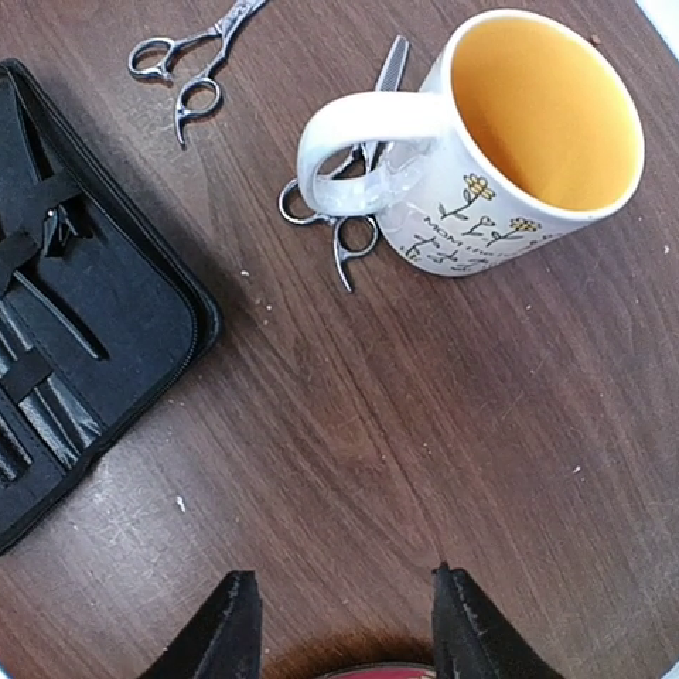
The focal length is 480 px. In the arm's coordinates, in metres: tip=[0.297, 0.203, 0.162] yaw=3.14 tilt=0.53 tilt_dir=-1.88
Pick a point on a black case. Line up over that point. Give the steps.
Black case: pixel (23, 268)
Where the gripper would land: (296, 471)
Error right in the image ≈ -0.143 m
Error up in the image ≈ 0.104 m
Image right, in the arm's axes = (cos(yaw), sin(yaw)) = (cos(3.14), sin(3.14)) = (-1.000, 0.002)
Image up, in the arm's axes = (-sin(yaw), cos(yaw)) = (-0.002, -1.000)
Move = error right × image right + error up × image up = -0.143 × (-1.000, 0.002) + 0.104 × (-0.002, -1.000) = (0.143, -0.104) m
Target = tip + move = (0.297, 0.203) + (0.143, -0.104) = (0.440, 0.099) m
Distance to move = √(0.143² + (-0.104)²) = 0.177 m
Lined up to begin with (within 0.02 m)? 0.177 ≥ 0.02, so no
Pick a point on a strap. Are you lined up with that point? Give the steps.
Strap: pixel (31, 368)
Where the gripper would land: (296, 471)
Error right in the image ≈ -0.140 m
Error up in the image ≈ 0.053 m
Image right, in the arm's axes = (cos(yaw), sin(yaw)) = (cos(3.14), sin(3.14)) = (-1.000, 0.002)
Image up, in the arm's axes = (-sin(yaw), cos(yaw)) = (-0.002, -1.000)
Move = error right × image right + error up × image up = -0.140 × (-1.000, 0.002) + 0.053 × (-0.002, -1.000) = (0.140, -0.053) m
Target = tip + move = (0.297, 0.203) + (0.140, -0.053) = (0.437, 0.150) m
Distance to move = √(0.140² + (-0.053)²) = 0.150 m
Lined up (within 0.02 m)? 0.150 ≥ 0.02, so no
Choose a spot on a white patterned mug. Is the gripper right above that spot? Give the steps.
White patterned mug: pixel (517, 149)
Where the gripper would land: (296, 471)
Error right in the image ≈ 0.112 m
Error up in the image ≈ 0.162 m
Image right, in the arm's axes = (cos(yaw), sin(yaw)) = (cos(3.14), sin(3.14)) = (-1.000, 0.002)
Image up, in the arm's axes = (-sin(yaw), cos(yaw)) = (-0.002, -1.000)
Move = error right × image right + error up × image up = 0.112 × (-1.000, 0.002) + 0.162 × (-0.002, -1.000) = (-0.112, -0.162) m
Target = tip + move = (0.297, 0.203) + (-0.112, -0.162) = (0.185, 0.041) m
Distance to move = √((-0.112)² + (-0.162)²) = 0.197 m
Lined up (within 0.02 m)? 0.197 ≥ 0.02, so no
